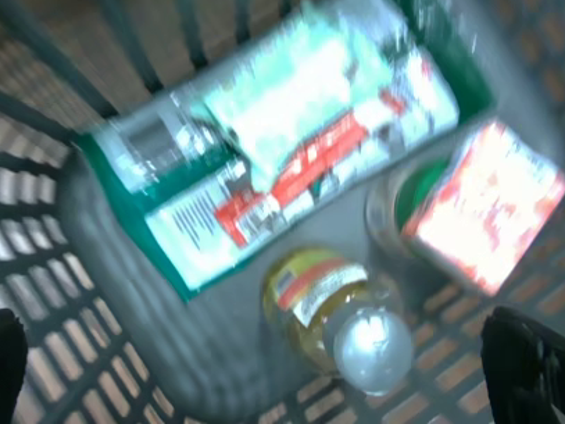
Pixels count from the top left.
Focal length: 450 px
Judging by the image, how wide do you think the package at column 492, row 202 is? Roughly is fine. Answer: about 5 cm
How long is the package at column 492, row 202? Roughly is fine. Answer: about 8 cm
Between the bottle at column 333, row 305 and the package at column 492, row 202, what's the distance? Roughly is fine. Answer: about 11 cm
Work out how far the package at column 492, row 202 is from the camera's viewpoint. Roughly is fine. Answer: about 23 cm
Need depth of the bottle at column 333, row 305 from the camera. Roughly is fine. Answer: about 19 cm
